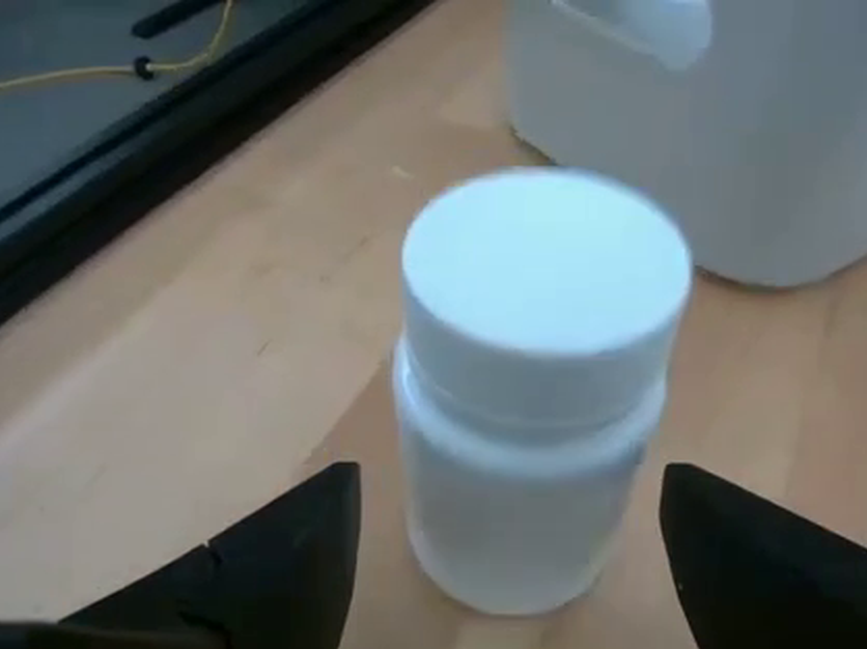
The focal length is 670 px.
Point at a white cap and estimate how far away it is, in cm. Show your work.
Location: (544, 249)
Endpoints: (405, 296), (687, 296)
Span in the image = 687 − 405 = 282 px
Actual span ≈ 3.3 cm
Depth = focal length × actual span / span in the image = 670 × 3.3 / 282 = 7.8 cm
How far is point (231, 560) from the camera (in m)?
0.071
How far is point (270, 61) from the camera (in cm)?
24.0
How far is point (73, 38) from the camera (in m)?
2.296
